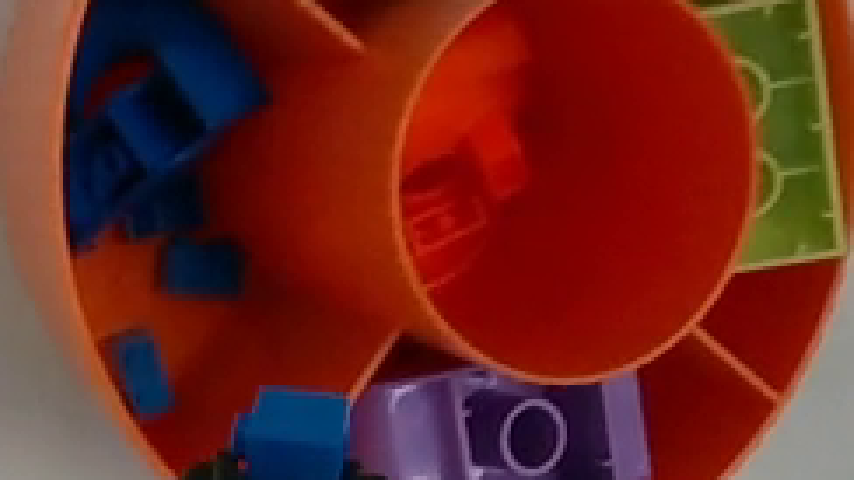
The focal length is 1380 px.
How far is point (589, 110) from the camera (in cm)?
24.1
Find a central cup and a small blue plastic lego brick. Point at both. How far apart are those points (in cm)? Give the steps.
Central cup: at (519, 180), depth ≈ 25.7 cm
Small blue plastic lego brick: at (190, 268), depth ≈ 26.7 cm
Offset across the image ≈ 6.5 cm
Depth offset = 26.7 - 25.7 = 1.0 cm
Straight-line distance = sqrt(offset across the image^2 + depth offset^2) = sqrt(6.5^2 + 1.0^2) = 6.6 cm
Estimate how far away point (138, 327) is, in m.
0.271
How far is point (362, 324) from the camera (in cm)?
22.8
